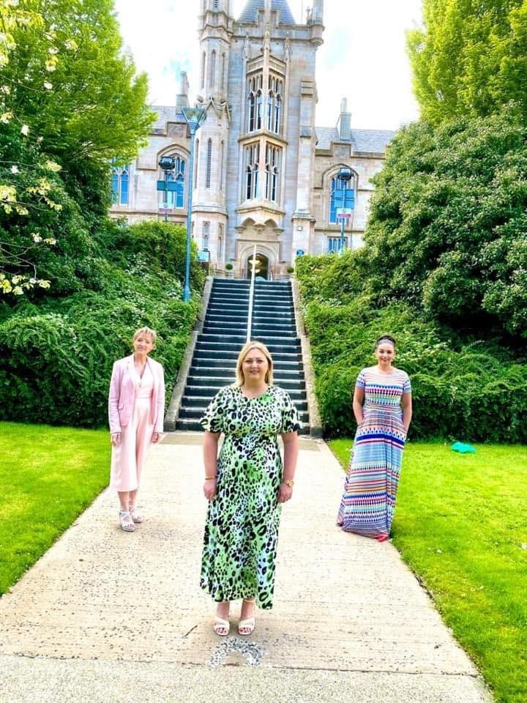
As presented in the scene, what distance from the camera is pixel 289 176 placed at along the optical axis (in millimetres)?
31891

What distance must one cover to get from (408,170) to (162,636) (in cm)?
1437

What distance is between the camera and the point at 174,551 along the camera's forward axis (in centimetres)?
443

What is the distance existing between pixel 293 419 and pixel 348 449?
18.5 ft

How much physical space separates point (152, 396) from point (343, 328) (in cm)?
833

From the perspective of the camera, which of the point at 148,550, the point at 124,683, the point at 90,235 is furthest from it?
the point at 90,235

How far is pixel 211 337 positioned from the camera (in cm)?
1341

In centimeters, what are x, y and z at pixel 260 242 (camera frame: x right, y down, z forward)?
(-16, -676, 3161)

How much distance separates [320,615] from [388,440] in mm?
1921

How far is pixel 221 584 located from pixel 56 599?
127 cm

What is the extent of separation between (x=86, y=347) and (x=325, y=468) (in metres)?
5.12

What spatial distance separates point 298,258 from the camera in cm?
1888

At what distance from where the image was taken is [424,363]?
33.9ft

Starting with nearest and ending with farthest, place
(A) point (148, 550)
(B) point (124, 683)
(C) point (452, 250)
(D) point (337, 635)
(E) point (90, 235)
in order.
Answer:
(B) point (124, 683)
(D) point (337, 635)
(A) point (148, 550)
(C) point (452, 250)
(E) point (90, 235)

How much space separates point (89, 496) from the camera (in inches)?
223

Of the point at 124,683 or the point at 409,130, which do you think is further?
the point at 409,130

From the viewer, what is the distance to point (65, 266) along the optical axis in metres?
11.8

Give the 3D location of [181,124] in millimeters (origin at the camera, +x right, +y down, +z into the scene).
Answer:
(-5740, -15792, 35406)

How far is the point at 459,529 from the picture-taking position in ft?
16.5

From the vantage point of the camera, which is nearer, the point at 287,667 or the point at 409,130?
the point at 287,667

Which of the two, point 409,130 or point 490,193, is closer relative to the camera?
point 490,193

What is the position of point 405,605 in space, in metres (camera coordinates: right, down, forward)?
(1.02, 1.83, 3.66)

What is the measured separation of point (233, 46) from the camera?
103 feet
